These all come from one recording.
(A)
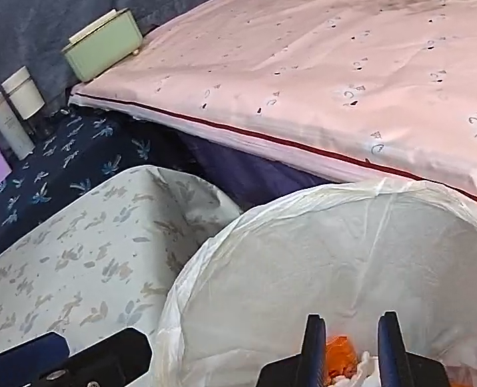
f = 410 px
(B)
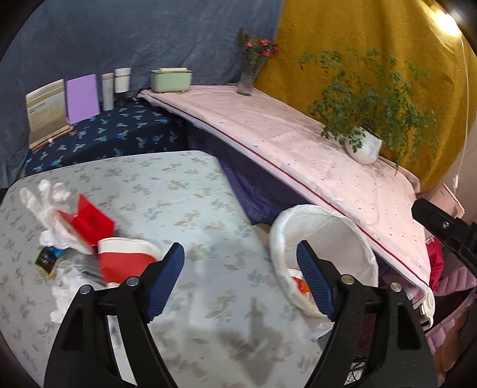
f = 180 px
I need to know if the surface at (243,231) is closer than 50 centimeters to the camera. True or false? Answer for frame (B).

True

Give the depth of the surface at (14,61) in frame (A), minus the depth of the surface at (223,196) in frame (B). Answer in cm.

59.5 centimeters

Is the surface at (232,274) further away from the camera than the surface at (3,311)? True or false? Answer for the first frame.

False

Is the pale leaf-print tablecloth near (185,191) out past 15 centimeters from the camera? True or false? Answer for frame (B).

True

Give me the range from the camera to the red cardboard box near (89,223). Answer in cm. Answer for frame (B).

21.0 centimeters

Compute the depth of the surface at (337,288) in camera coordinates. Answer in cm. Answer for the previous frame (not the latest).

36.2 centimeters

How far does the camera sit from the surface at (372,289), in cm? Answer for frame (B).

6.0 centimeters

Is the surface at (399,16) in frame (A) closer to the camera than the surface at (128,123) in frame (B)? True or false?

True

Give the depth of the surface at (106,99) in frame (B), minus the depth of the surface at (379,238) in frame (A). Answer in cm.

31.4 centimeters

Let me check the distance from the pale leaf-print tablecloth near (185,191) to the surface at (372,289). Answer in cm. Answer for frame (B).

34.0 centimeters

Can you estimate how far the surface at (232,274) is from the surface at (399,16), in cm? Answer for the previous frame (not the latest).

41.3 centimeters

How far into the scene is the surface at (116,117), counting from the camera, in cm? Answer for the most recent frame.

61.9 centimeters

